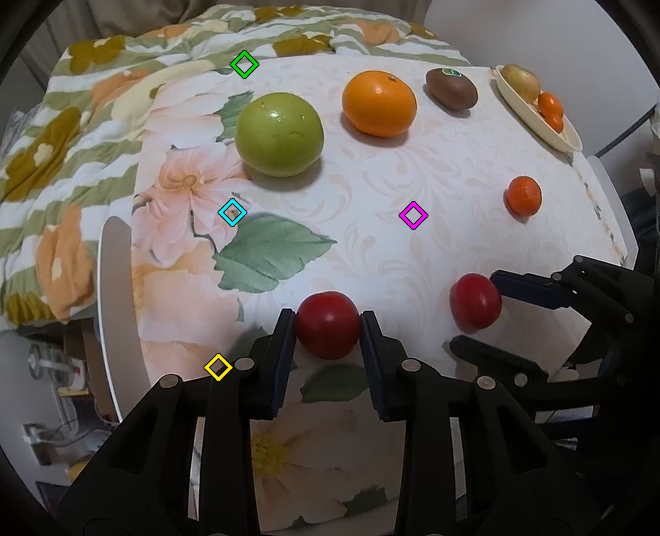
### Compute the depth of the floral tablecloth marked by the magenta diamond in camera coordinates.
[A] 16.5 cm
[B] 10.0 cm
A

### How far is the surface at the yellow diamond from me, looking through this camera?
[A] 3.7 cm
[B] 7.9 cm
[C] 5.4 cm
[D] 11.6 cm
D

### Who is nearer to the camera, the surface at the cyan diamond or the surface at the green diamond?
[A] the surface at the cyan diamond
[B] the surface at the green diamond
A

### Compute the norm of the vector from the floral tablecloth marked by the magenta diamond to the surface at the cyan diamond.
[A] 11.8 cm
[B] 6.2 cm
A

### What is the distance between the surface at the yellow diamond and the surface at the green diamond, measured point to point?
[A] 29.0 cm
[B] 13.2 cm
A

